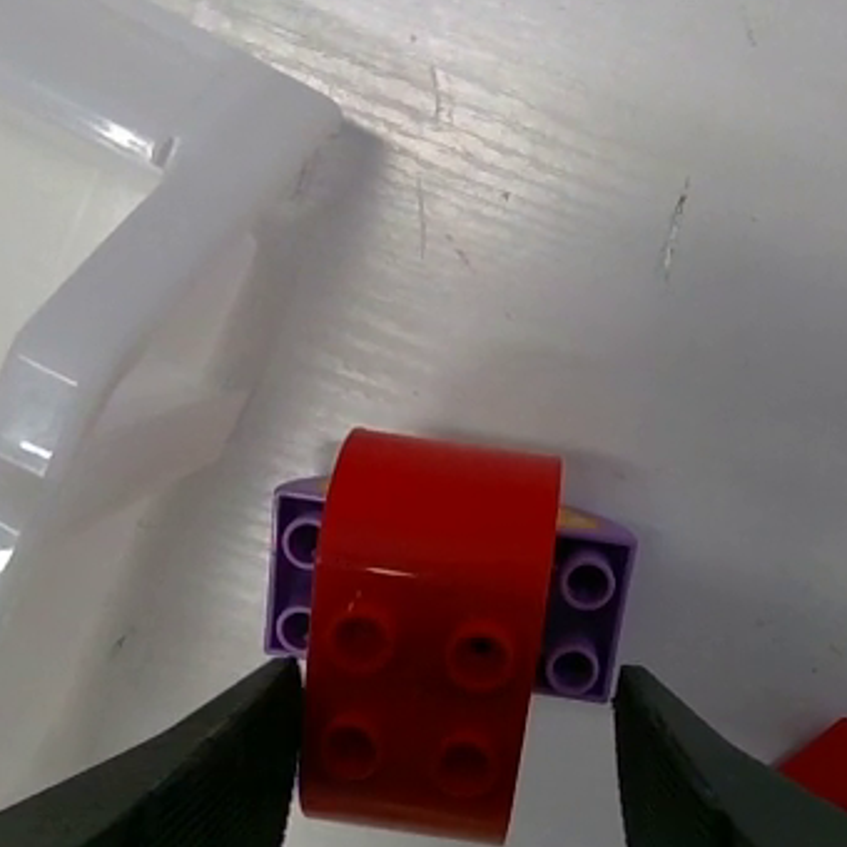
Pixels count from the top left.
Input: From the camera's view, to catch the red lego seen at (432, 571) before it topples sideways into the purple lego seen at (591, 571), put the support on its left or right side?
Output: right
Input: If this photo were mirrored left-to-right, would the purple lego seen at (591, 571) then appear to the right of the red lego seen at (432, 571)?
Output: no
